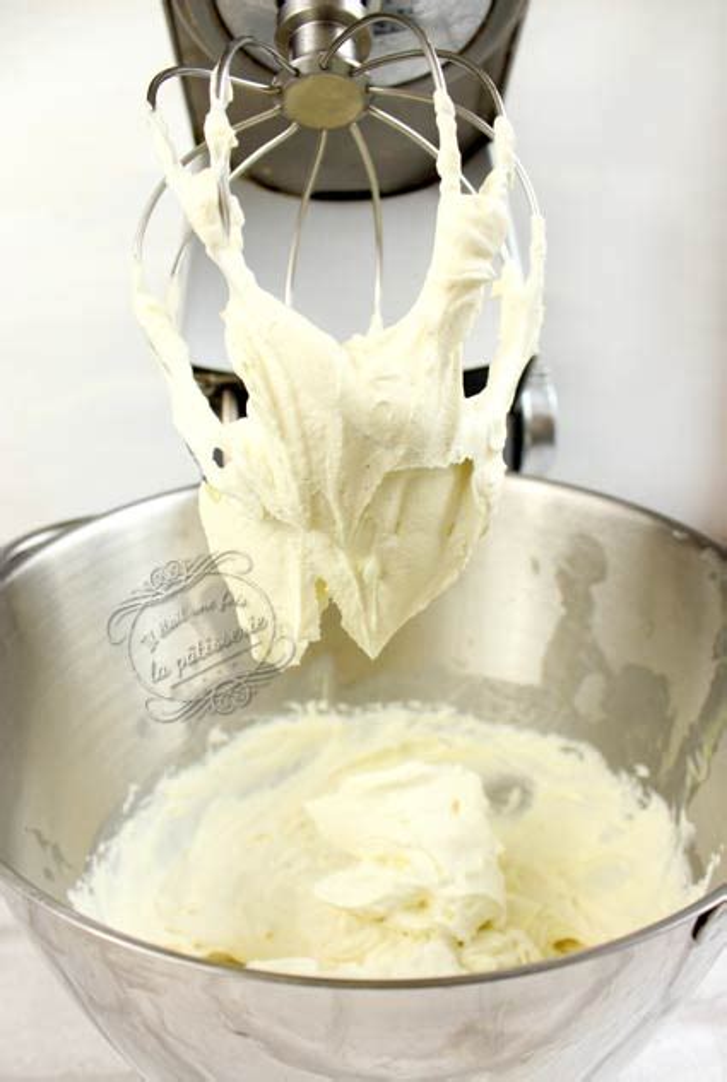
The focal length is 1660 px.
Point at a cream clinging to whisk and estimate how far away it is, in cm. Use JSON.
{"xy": [356, 409], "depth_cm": 43.1}
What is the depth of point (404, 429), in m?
0.433
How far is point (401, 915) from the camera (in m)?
0.501
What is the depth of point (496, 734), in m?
0.588
